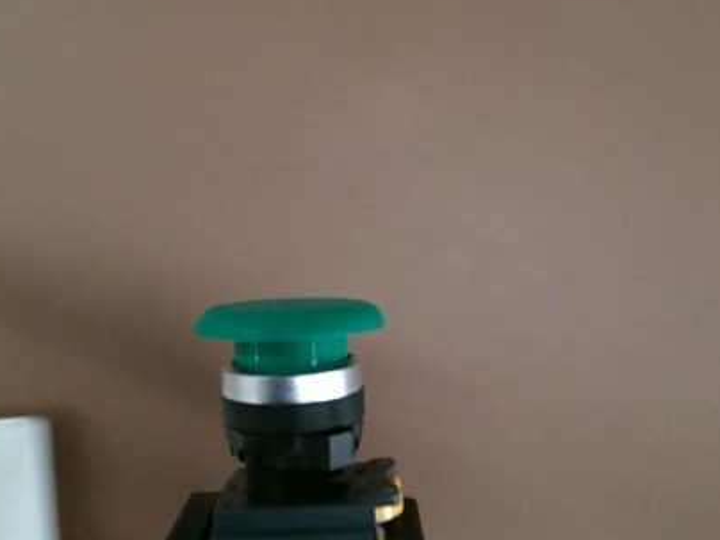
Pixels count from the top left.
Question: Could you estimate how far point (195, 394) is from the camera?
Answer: 36.9 centimeters

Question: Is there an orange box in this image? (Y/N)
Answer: N

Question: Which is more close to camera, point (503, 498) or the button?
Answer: the button

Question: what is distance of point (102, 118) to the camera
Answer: 37.2 centimeters

